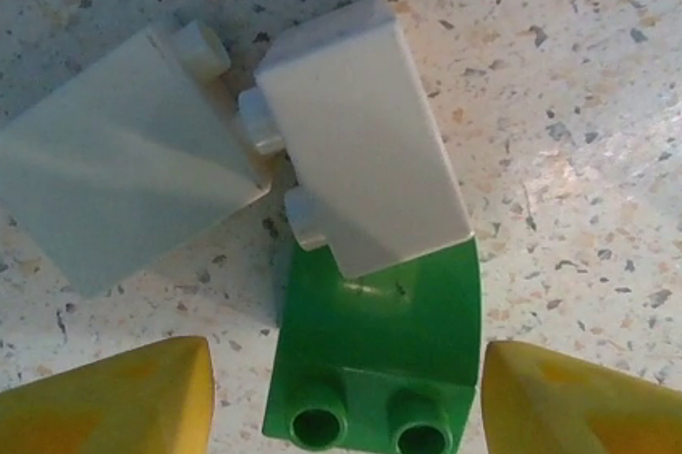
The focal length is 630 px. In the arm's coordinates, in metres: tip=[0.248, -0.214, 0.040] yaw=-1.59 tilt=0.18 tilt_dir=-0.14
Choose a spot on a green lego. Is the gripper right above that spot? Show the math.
Green lego: at (378, 359)
Going straight down, the gripper lands at: (346, 367)
Offset right in the image ≈ 0.005 m
Offset up in the image ≈ 0.001 m
Image right, in the arm's axes = (cos(yaw), sin(yaw)) = (cos(-1.59), sin(-1.59)) = (-0.019, -1.000)
Image up, in the arm's axes = (-sin(yaw), cos(yaw)) = (1.000, -0.019)
Move = offset right × image right + offset up × image up = 0.005 × (-0.019, -1.000) + 0.001 × (1.000, -0.019) = (0.001, -0.005) m
Goal = tip + move = (0.248, -0.214) + (0.001, -0.005) = (0.249, -0.219) m
Distance to move = √(0.001² + (-0.005)²) = 0.005 m
Lined up (within 0.02 m)? 0.005 < 0.02, so yes
